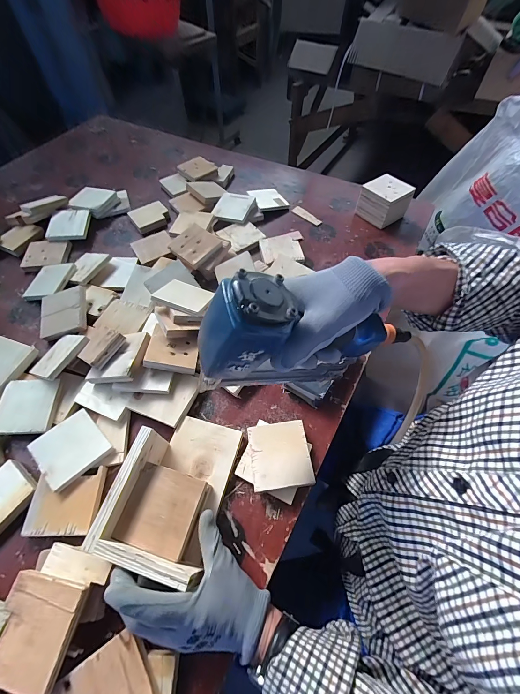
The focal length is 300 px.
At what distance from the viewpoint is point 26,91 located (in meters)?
1.474

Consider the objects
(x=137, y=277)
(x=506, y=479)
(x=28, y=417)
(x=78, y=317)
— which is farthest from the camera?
(x=137, y=277)

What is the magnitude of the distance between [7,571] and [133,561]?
0.711 feet

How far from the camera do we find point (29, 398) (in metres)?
0.494

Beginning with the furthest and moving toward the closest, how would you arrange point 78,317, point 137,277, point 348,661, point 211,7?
1. point 211,7
2. point 137,277
3. point 78,317
4. point 348,661

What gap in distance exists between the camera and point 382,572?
351mm

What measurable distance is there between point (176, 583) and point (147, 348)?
0.323 meters

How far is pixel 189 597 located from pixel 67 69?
6.441 ft

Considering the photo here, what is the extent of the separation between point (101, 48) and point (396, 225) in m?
1.492

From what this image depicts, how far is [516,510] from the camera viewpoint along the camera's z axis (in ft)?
0.669

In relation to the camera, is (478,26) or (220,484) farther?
(478,26)

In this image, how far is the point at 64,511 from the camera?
1.359ft

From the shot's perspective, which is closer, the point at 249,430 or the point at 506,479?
the point at 506,479

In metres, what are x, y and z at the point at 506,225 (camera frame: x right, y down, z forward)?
(0.765, -0.376, 0.940)

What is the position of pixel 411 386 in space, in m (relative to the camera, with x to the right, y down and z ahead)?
(0.396, 0.103, 0.791)

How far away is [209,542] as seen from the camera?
353mm

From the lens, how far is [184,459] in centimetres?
44.9

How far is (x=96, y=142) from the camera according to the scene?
0.945 metres

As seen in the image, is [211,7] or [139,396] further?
[211,7]

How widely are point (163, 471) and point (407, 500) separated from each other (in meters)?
0.289

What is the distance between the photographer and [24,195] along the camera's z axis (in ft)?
2.629

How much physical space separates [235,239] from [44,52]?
4.773 feet

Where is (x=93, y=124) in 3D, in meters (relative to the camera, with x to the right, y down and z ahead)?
(-0.538, -0.718, 0.978)
